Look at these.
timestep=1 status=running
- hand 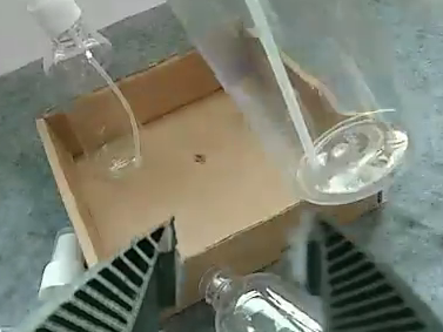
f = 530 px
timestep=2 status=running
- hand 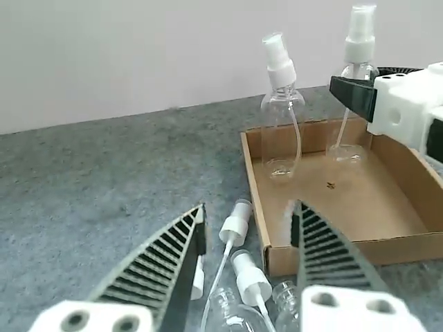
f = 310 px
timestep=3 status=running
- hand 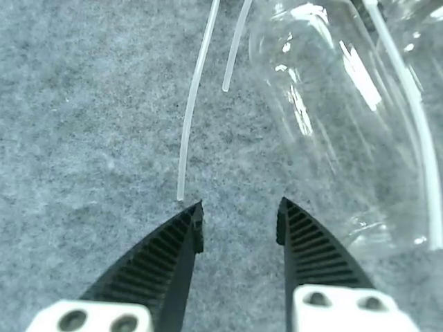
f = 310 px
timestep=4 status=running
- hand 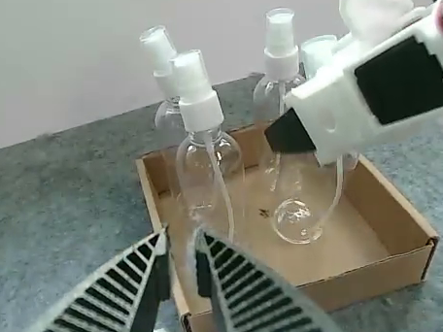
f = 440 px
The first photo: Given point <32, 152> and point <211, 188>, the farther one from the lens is point <32, 152>.
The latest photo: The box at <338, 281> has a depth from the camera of 0.247 metres.
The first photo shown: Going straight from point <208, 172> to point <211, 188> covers 0.013 metres.
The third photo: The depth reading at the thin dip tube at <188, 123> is 0.140 metres.
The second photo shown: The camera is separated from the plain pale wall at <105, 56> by 0.421 metres.
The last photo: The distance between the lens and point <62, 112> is 0.449 metres.
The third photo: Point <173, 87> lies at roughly 0.142 metres from the camera.
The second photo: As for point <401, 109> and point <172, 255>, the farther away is point <401, 109>.
